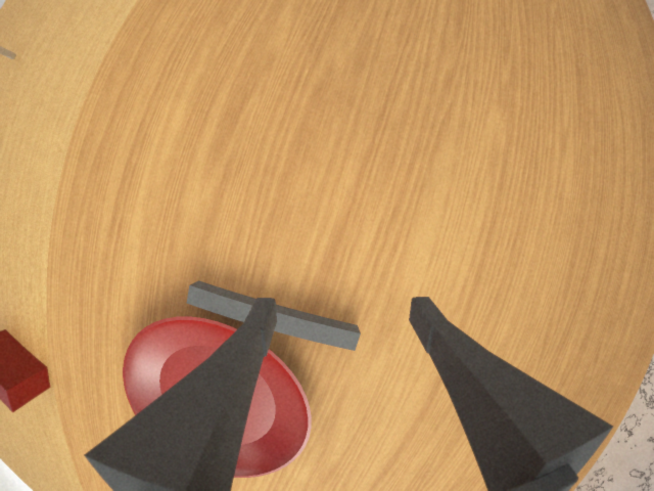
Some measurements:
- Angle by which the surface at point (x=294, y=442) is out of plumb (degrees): 54
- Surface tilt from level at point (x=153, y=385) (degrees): 26
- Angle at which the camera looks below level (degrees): 85
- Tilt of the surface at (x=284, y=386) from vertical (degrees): 60
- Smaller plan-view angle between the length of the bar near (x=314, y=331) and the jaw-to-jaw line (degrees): 15
